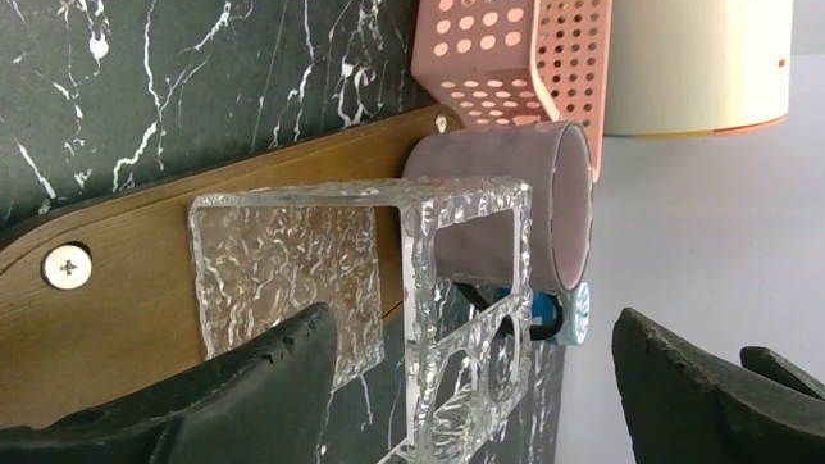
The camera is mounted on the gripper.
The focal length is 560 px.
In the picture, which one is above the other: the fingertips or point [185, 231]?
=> Point [185, 231]
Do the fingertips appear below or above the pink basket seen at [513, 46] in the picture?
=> Below
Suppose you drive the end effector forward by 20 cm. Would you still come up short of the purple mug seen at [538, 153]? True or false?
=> False
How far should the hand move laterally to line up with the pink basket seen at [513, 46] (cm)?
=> Right: 2.0 cm
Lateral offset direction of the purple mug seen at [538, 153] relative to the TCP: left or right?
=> Right
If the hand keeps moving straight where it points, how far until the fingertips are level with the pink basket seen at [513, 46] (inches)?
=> Around 8.1 in
